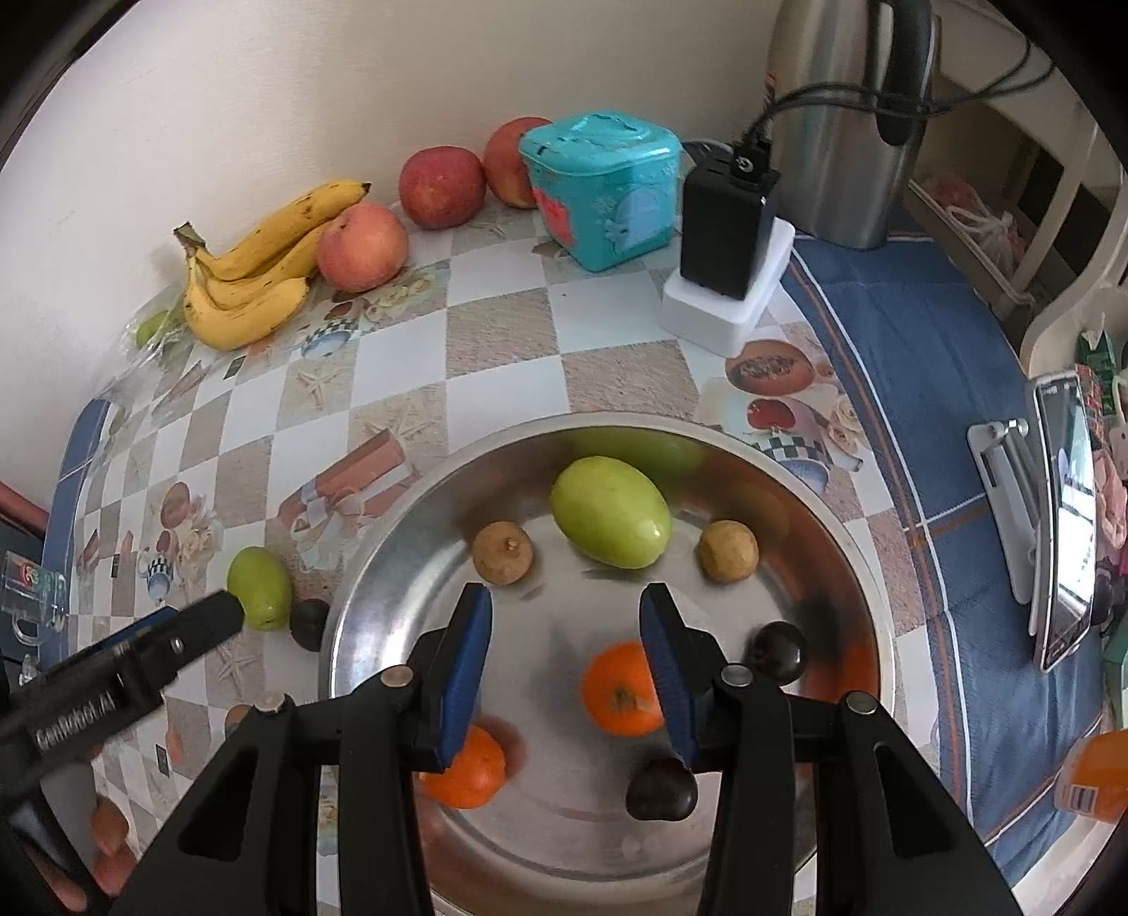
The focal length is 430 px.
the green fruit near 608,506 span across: 1.9 inches.
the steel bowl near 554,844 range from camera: 5.5 inches.
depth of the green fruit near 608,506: 6.2 inches.
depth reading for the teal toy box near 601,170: 7.1 inches.
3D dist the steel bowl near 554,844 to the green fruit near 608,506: 5.9 inches.
